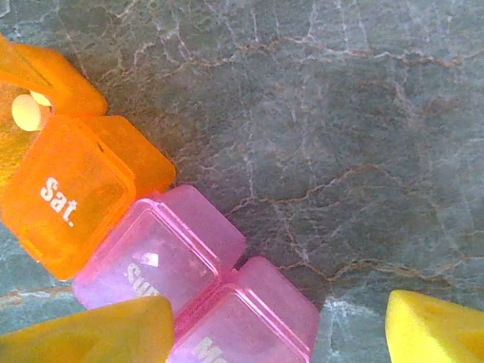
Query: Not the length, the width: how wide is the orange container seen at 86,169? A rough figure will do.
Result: About 3 cm.
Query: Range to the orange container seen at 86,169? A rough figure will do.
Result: Estimated at 9 cm.
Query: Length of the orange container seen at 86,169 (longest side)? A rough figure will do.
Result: That's around 4 cm.
